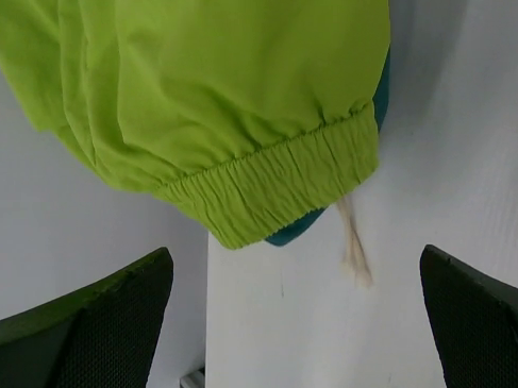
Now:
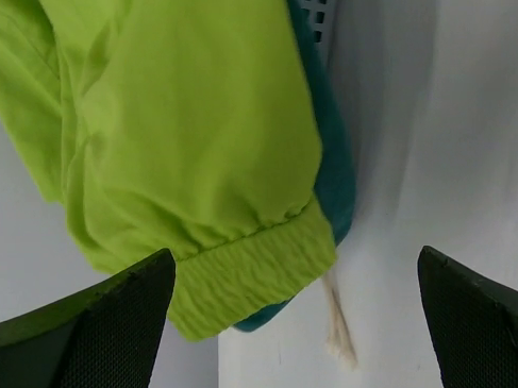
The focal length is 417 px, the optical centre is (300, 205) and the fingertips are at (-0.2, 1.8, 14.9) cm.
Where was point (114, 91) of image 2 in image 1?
out of view
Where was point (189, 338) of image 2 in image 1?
[232, 245]
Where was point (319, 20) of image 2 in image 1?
out of view
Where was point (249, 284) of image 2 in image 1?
[300, 186]
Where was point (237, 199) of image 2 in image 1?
[307, 91]
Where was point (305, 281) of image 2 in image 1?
[351, 185]
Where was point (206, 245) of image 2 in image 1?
[265, 143]
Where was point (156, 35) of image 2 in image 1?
out of view
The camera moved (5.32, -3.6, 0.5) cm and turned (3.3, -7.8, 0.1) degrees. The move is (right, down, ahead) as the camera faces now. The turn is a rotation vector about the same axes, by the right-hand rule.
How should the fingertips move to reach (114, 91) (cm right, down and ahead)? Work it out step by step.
Same point in image 1: out of view, so can't triangulate
Depth ≈ 17.1 cm
Right of the camera = (x − centre x) × depth / focal length = (114 − 300) × 17.1 / 417 = -7.6 cm
Down from the camera = (y − centre y) × depth / focal length = (91 − 205) × 17.1 / 417 = -4.7 cm
Offset = (right, down, depth) − fingertips = (-7.6, -4.7, 17.1) − (-0.2, 1.8, 14.9) = (-7.4, -6.5, 2.2) cm
Would the fingertips close on that exact spot? no
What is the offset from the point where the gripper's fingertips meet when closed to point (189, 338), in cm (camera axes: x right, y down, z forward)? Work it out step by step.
Same point in image 1: (232, 245)
Lens distortion: small
Without the rotation = (232, 245) rotated by (-3.3, 7.8, -0.1) degrees = (289, 269)
Parallax in x = 289 − 189 = 100 px
Pixels from centre = 289 − 300 = -11 px
Depth = (focal length × move right − pixels from centre × move ahead) / parallax = (417 × 5.32 − (-11) × 0.5) / 100 = (2218.44 − (-5.5)) / 100 = 2223.94 / 100 = 22.2 cm
Right of the camera = (x − centre x) × depth / focal length = (189 − 300) × 22.2 / 417 = -5.9 cm
Down from the camera = (y − centre y) × depth / focal length = (338 − 205) × 22.2 / 417 = 7.1 cm
Offset = (right, down, depth) − fingertips = (-5.9, 7.1, 22.2) − (-0.2, 1.8, 14.9) = (-5.7, 5.3, 7.3) cm
Would the fingertips close on that exact spot? no
